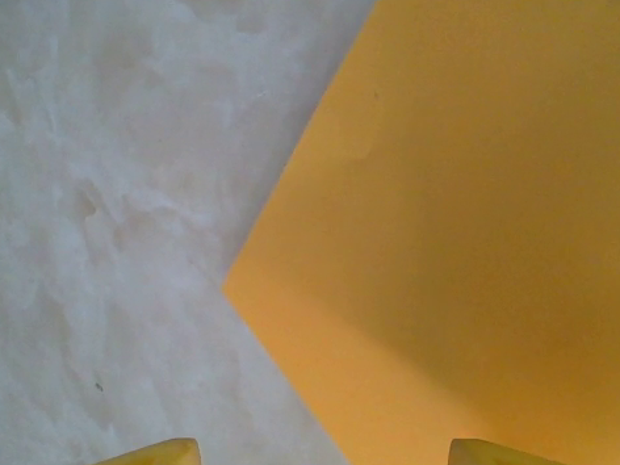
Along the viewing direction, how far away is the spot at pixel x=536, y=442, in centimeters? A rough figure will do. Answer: That's 10 centimeters.
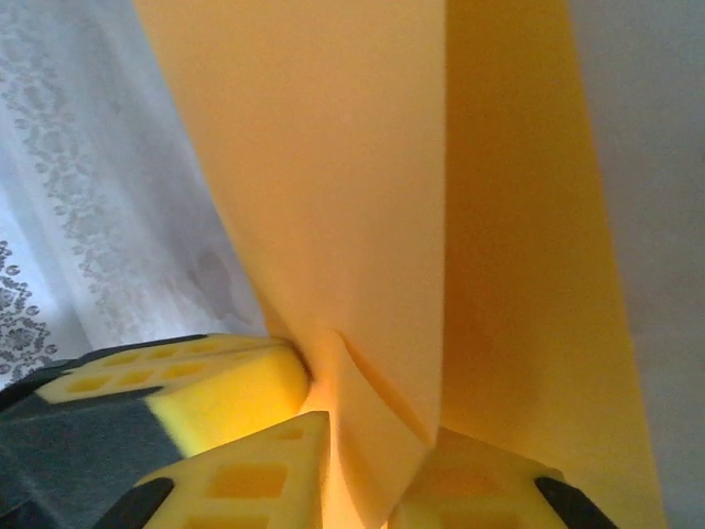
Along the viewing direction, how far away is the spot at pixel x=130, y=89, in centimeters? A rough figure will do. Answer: That's 15 centimeters.
